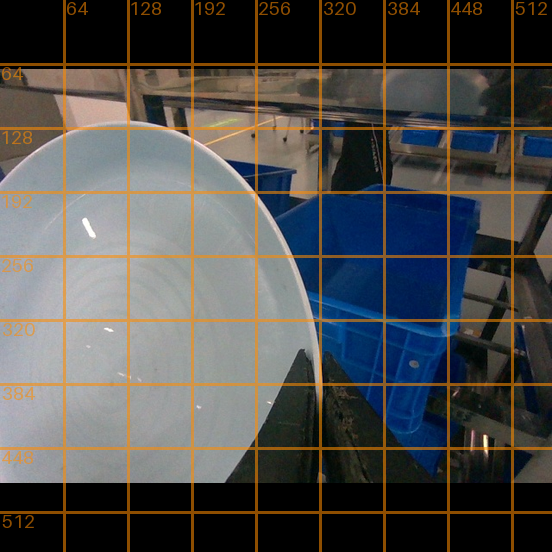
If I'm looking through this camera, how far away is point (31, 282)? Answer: 0.146 m
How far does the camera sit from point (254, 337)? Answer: 0.112 m
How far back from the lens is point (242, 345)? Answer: 0.114 m
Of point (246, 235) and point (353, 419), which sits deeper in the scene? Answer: point (246, 235)
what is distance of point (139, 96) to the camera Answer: 0.561 m
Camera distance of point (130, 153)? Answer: 0.124 m
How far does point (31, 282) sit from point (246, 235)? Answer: 0.102 m
